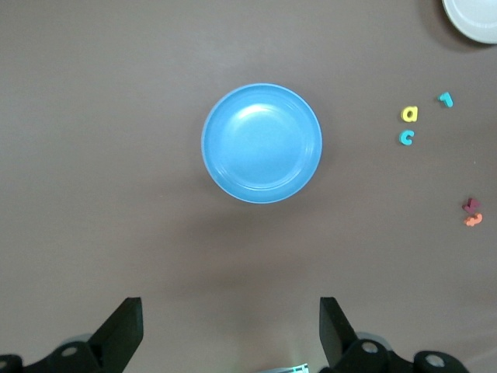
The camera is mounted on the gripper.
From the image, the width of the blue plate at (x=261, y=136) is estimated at 20cm.
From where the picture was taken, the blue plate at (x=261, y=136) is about 51cm away.
